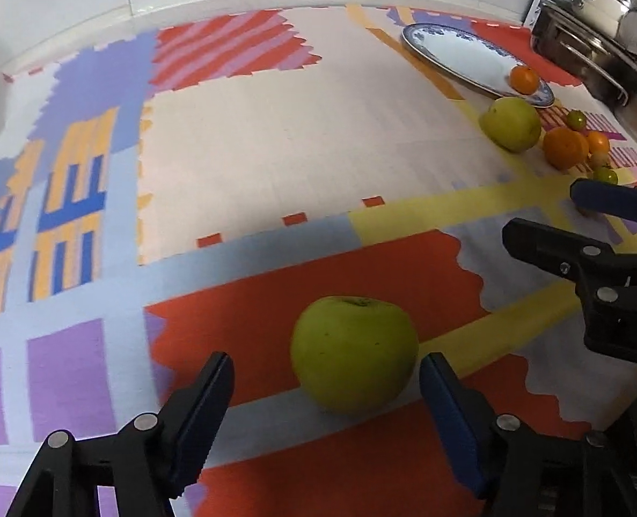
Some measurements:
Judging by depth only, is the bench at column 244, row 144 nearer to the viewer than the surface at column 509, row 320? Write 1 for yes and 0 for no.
0
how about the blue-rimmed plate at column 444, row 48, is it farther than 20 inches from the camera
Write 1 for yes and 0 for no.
0
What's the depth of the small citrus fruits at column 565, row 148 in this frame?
22.4 centimetres
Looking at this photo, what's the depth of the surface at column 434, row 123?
25.5 centimetres
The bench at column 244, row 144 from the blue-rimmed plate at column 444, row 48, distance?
32.9 centimetres
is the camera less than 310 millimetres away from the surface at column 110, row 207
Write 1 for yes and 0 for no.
1
